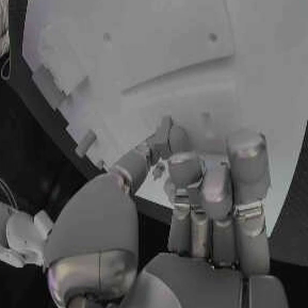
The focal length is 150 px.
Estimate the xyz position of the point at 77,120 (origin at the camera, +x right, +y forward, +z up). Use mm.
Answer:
(-149, 260, 53)

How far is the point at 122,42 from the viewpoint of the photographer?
10.1 cm

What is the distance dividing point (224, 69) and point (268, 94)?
0.033 m

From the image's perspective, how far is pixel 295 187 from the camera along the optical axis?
0.104m

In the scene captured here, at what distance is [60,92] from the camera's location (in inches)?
7.66

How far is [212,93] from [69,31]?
0.497ft

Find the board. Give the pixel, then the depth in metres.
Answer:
(163, 12), 0.074 metres

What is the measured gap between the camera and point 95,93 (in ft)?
0.574

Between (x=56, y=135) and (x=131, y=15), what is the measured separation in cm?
49.7

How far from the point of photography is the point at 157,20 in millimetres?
79

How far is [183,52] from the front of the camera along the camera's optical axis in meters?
0.084

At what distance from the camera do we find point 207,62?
0.088 m

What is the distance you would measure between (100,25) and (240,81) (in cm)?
11.3

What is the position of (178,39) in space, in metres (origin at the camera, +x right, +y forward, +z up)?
(0.014, 0.081, 0.058)

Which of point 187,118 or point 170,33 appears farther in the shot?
point 187,118

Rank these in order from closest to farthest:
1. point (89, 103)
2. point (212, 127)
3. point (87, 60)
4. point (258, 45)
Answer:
point (258, 45) < point (212, 127) < point (87, 60) < point (89, 103)

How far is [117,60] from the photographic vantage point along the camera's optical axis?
11.5cm
